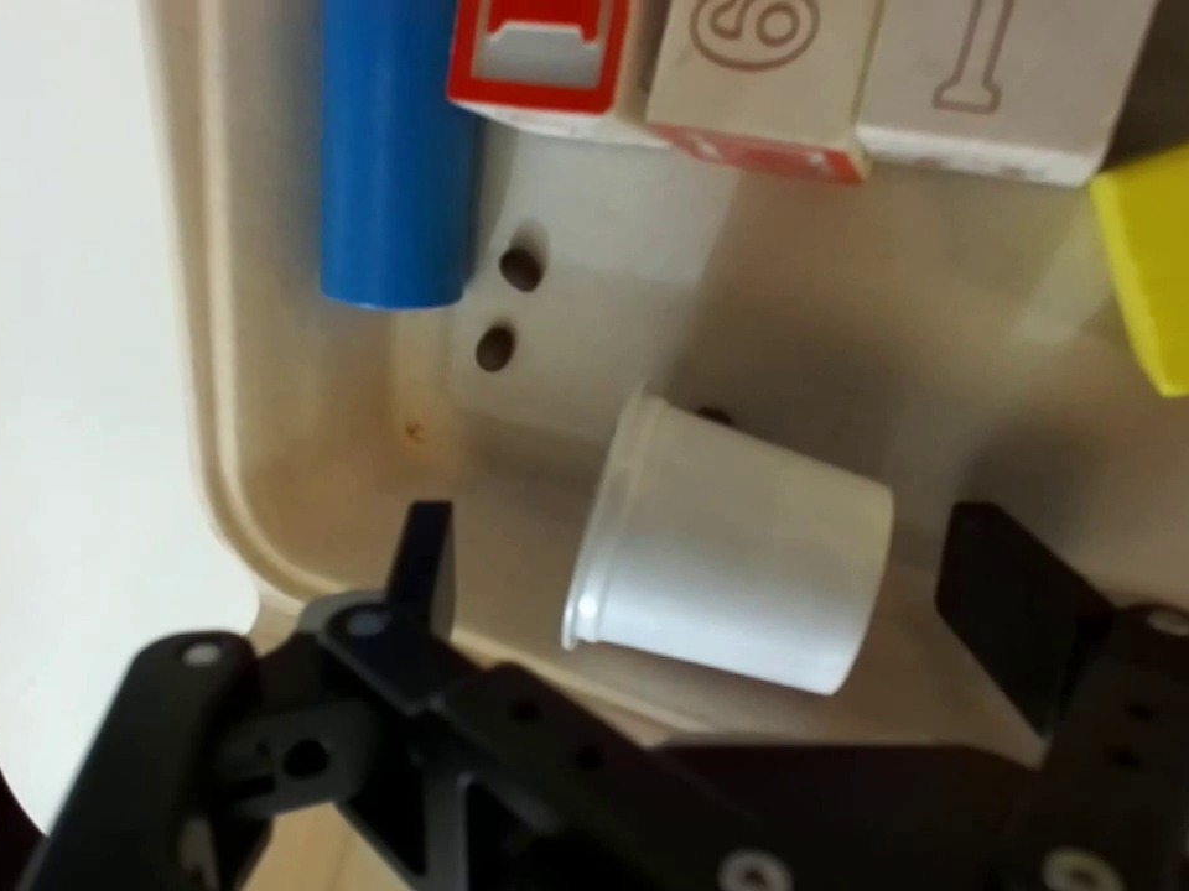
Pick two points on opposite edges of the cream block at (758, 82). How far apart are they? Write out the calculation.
True span ≈ 2.9 cm
Edge pixels: (653, 74), (858, 91)
Span in the image = sqrt((858 - 653)^2 + (91 - 74)^2) = 206 px
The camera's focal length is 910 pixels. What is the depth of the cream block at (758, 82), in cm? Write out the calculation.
Distance from the camera = focal length * true span / span in the image = 910 * 2.9 / 206 = 12.8 cm
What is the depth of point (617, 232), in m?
0.176
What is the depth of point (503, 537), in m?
0.199
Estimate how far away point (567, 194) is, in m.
0.178
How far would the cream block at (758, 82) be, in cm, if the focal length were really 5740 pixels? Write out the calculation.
Distance from the camera = focal length * true span / span in the image = 5740 * 2.9 / 206 = 80.8 cm
